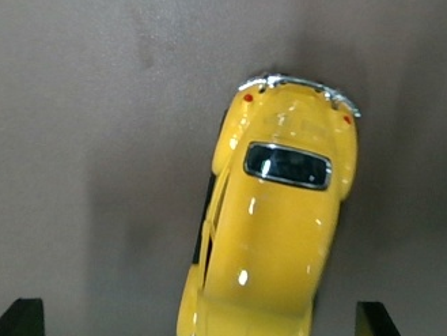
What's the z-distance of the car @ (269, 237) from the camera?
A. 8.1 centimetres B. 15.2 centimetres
B
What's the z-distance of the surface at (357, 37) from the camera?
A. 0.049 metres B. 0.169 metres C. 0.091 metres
B
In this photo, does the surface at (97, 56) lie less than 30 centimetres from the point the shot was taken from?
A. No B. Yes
B
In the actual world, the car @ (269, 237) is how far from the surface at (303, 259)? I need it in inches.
0.5 inches.
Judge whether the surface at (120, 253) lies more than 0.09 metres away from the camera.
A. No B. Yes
B
